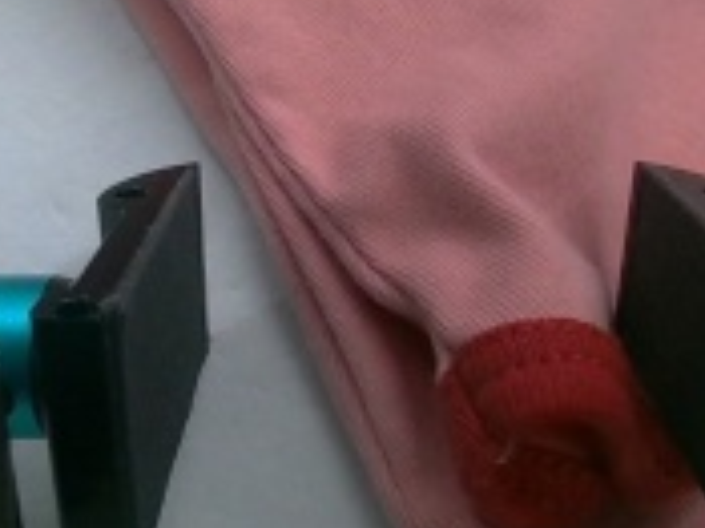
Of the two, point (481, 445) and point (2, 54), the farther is point (2, 54).
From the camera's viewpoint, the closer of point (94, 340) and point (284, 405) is point (94, 340).
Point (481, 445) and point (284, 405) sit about 27 millimeters from each other.
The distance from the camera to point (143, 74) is 125 millimeters.
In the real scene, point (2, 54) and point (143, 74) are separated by 20 millimeters, point to point.
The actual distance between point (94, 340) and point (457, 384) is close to 36 millimeters.
